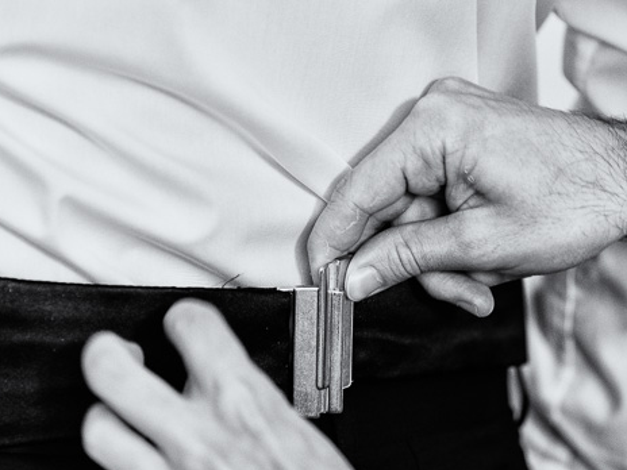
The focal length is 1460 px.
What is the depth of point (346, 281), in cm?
61.2
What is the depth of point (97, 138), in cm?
59.1
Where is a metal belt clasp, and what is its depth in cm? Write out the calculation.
Location: (322, 342)
Edge pixels: (315, 416), (329, 264)
Apparent size = √((329 − 315)² + (416 − 264)²) = 153 px
True size ≈ 6.3 cm
Depth = focal length × true size ÷ apparent size = 1460 × 6.3 ÷ 153 = 60.1 cm
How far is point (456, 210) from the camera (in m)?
0.635
